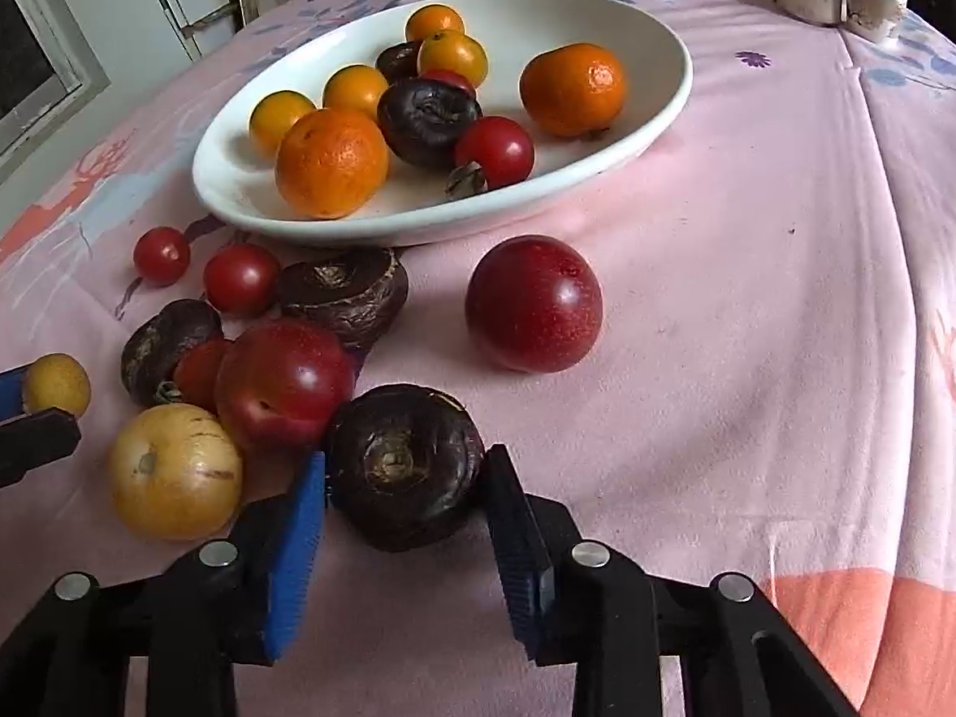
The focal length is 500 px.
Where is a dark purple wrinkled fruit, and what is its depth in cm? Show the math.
Pixel: (408, 464)
Edge pixels: (399, 384), (412, 548)
Span in pixels = sqrt((412 - 399)**2 + (548 - 384)**2) = 165 px
Physical span ~ 4.0 cm
Depth = focal length * physical span / span in pixels = 500 * 4.0 / 165 = 12.1 cm
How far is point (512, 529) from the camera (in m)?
0.090
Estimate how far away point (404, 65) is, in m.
0.256
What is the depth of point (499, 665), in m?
0.093
